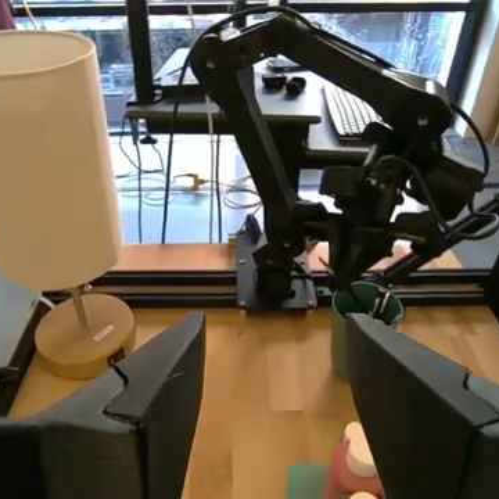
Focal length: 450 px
Query: Is the gripper currently to the right of the red bottle at (x=354, y=477), so that it must move left? True or false?
Result: false
Query: Which direction along the image's vertical axis must the gripper shift to point at the red bottle at (x=354, y=477)?
Result: down
Query: Along the viewing direction, how far away is the red bottle at (x=354, y=477), in centimeters? Just the number.
Result: 35.5
